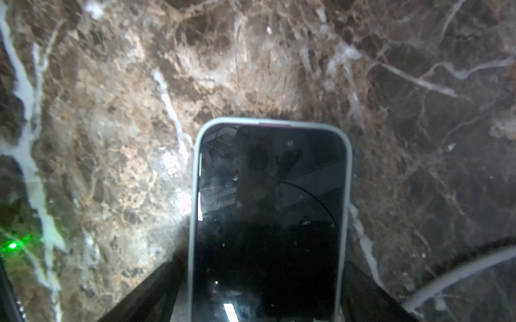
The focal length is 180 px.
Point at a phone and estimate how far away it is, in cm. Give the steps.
Pixel: (273, 169)
Endpoints: (191, 218), (346, 227)
Apparent span = sqrt((346 - 191)^2 + (227 - 218)^2) = 155 px
Actual span ≈ 8.1 cm
Distance = focal length * actual span / apparent span = 180 * 8.1 / 155 = 9.4 cm
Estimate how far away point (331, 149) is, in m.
0.092
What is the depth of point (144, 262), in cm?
9.8
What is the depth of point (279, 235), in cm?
9.3
